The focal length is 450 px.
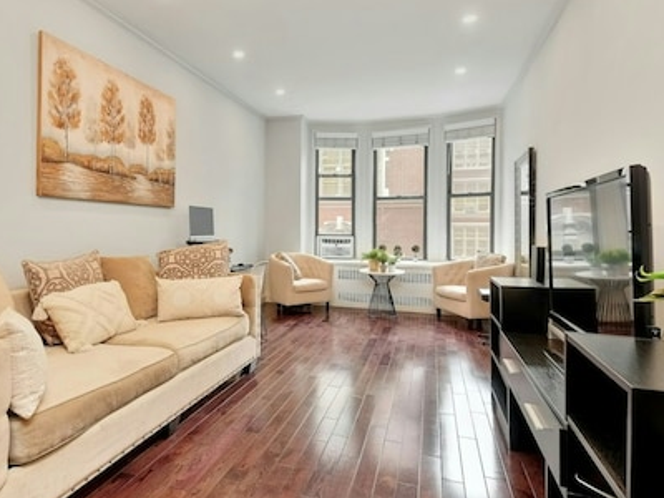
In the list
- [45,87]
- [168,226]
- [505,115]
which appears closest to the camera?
[45,87]

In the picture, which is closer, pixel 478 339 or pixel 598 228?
pixel 598 228

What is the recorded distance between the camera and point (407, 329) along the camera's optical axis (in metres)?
5.46

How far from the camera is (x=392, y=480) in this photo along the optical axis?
2155mm

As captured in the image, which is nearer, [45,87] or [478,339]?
[45,87]

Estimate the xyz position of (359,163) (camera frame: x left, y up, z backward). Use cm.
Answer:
(-36, 134, -708)

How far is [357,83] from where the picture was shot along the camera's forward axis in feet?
17.1

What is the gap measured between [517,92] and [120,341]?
4836 millimetres

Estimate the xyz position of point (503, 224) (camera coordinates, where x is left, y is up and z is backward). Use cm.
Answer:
(-206, 32, -603)

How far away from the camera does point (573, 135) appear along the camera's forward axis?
3.29 m

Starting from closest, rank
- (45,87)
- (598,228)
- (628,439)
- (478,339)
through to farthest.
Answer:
(628,439) → (598,228) → (45,87) → (478,339)

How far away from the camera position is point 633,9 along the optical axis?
7.74ft

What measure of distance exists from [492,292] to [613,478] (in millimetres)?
2143

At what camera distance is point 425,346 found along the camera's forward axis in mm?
4704

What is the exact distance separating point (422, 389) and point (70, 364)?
2.40 metres

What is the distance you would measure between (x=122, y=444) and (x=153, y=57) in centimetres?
326

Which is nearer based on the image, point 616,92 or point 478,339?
point 616,92

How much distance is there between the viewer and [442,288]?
5967mm

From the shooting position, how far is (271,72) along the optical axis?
4.69 metres

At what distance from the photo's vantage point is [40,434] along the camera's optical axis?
1.45 m

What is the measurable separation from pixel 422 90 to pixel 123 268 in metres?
4.12

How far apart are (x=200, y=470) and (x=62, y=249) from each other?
1.76 metres

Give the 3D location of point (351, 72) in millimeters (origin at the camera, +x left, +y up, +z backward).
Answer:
(-166, 1900, -4818)
